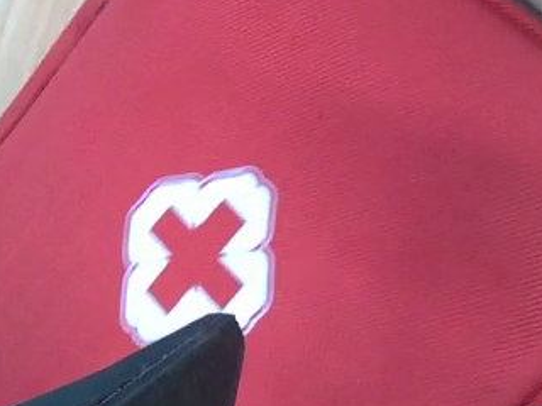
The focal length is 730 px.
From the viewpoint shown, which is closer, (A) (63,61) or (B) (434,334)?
(B) (434,334)

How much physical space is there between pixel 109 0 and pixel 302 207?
117mm

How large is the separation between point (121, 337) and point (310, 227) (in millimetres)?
78

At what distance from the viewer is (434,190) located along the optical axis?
211mm

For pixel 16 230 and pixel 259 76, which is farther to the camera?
pixel 16 230

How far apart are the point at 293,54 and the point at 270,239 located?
0.194 feet

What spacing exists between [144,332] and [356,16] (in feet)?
0.406

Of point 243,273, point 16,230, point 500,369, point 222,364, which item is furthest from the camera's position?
point 16,230

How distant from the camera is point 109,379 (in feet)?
0.370

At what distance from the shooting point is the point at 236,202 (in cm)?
24.4

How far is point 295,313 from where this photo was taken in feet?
0.751

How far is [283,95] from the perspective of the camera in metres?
0.241

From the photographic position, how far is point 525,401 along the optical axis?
191 mm

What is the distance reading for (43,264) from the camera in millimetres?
285

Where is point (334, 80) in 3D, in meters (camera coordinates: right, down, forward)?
(0.020, -0.038, 0.232)

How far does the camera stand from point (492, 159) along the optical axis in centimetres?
20.3

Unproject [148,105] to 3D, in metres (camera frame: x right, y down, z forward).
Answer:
(-0.040, -0.033, 0.270)

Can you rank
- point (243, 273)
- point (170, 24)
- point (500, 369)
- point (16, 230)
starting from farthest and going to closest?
point (16, 230) > point (170, 24) > point (243, 273) > point (500, 369)

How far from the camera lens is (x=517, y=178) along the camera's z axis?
0.198 meters

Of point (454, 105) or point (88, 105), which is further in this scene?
point (88, 105)

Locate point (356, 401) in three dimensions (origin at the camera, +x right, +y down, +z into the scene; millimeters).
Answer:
(25, 59, 216)

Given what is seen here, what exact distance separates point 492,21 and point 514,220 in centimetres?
6.0

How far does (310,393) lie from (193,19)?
0.132 meters
